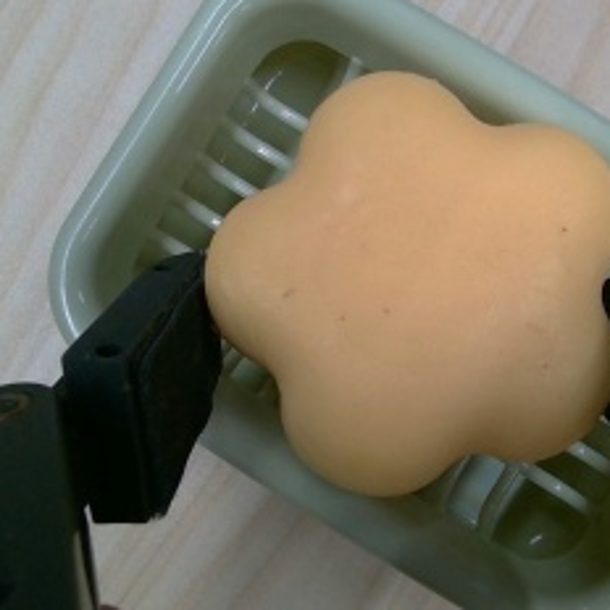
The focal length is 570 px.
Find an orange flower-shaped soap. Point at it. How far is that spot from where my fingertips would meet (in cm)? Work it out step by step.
Where the fingertips would meet: pixel (414, 305), depth ≈ 11.2 cm
Orange flower-shaped soap: pixel (411, 266), depth ≈ 8.0 cm
Forward = object depth - fingertip depth = 8.0 - 11.2 = -3.2 cm
Right of the fingertips ≈ -0.3 cm
Down from the fingertips ≈ -0.6 cm
Straight-line distance = √(forward² + right² + down²) = √((-3.2)² + (-0.3)² + (-0.6)²) = 3.3 cm
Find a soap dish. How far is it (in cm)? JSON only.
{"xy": [558, 532], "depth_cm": 11.5}
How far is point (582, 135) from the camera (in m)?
0.102
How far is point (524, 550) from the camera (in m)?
0.112
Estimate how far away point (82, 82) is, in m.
0.136
